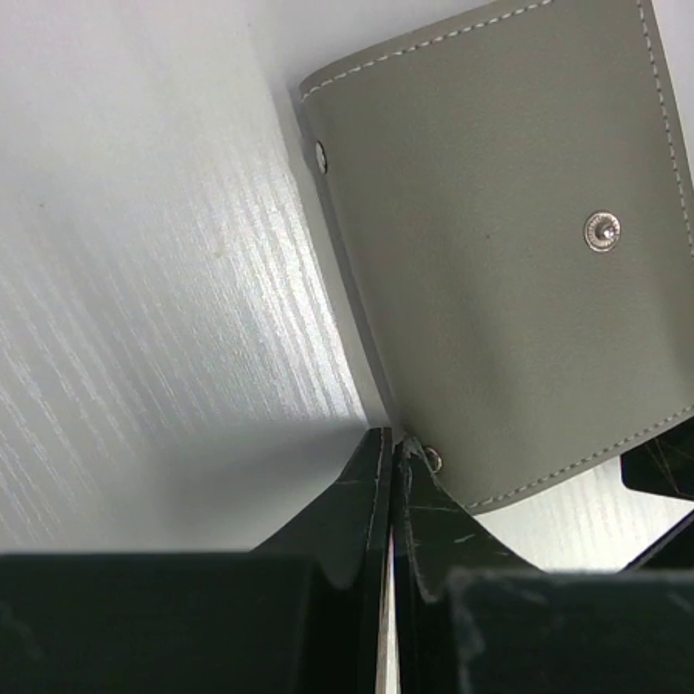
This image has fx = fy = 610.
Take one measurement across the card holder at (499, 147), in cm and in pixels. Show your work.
Real span ≈ 8.1 cm
Opposite edges: (361, 300), (691, 190)
Span in pixels = √((691 - 361)² + (300 - 190)²) = 348 px
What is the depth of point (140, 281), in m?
0.121
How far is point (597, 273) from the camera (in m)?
0.136
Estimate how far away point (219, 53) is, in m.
0.124
